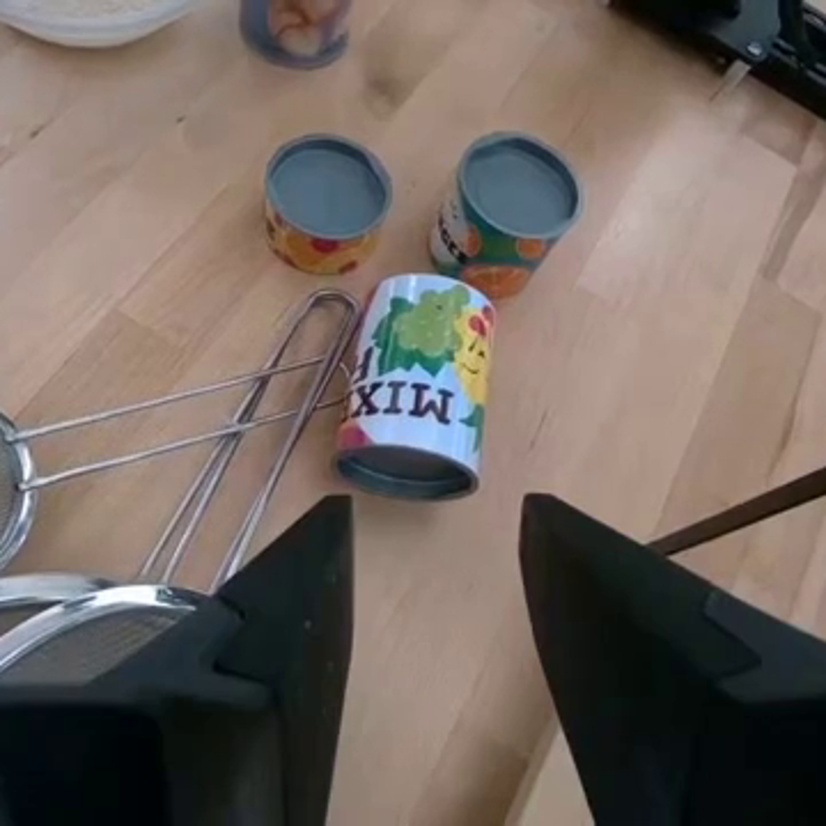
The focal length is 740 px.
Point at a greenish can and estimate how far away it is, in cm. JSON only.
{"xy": [510, 207], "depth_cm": 36.2}
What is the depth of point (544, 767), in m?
0.274
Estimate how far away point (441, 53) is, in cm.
47.1
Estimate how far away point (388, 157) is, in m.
0.429
